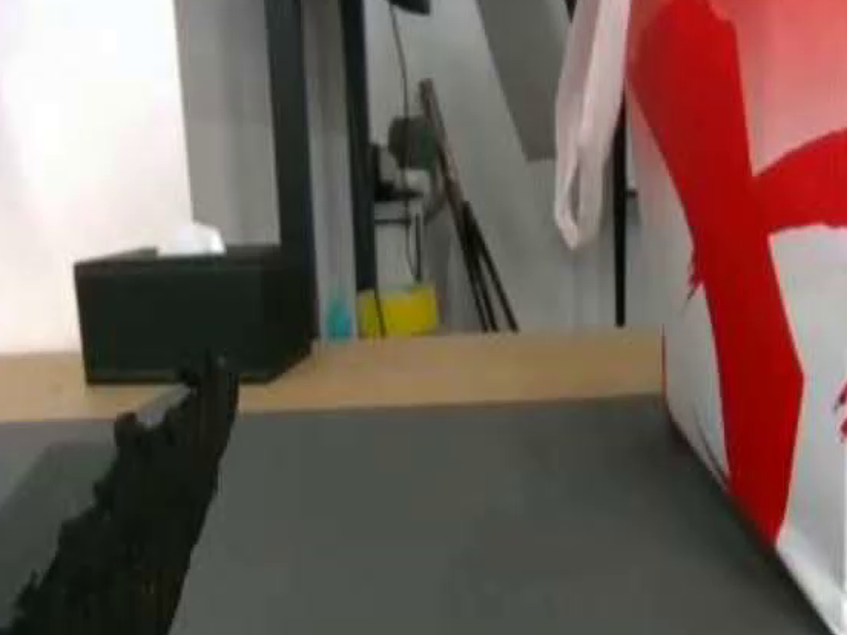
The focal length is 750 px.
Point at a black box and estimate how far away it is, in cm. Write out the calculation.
Position in the image: (155, 313)
Edge pixels: (80, 316), (314, 313)
Apparent size = √((314 − 80)² + (316 − 313)²) = 234 px
Actual size ≈ 22.4 cm
Depth = focal length × actual size ÷ apparent size = 750 × 22.4 ÷ 234 = 71.8 cm
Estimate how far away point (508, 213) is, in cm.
290.3
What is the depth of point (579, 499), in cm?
45.4
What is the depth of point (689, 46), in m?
0.34
